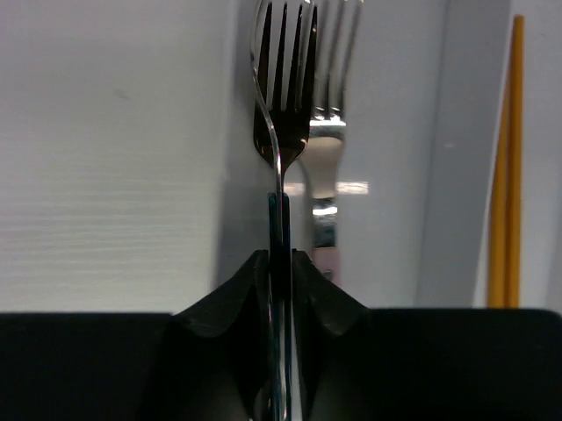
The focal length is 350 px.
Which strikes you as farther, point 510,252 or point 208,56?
point 510,252

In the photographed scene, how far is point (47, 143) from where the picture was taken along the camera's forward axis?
0.464 feet

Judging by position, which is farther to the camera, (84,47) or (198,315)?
(84,47)

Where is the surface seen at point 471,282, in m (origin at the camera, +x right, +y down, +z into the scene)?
(0.102, 0.039, 0.180)

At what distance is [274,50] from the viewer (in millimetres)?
146

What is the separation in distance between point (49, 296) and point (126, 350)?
0.148 m

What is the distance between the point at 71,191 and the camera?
0.477 feet

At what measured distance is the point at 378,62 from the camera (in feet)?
0.511

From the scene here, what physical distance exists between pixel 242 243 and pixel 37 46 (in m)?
0.115

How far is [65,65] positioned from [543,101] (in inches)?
8.67

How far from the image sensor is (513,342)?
31 mm

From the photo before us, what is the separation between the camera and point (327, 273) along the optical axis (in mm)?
165

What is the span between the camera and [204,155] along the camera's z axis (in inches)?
5.99

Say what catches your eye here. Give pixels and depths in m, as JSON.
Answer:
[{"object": "silver fork", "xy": [288, 132], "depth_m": 0.148}]

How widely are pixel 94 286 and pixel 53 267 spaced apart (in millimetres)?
19

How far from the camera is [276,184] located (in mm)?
151

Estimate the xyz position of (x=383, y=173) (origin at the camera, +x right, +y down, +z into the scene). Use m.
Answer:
(0.050, -0.017, 0.164)

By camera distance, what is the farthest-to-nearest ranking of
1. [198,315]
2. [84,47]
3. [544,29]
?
[544,29] → [84,47] → [198,315]
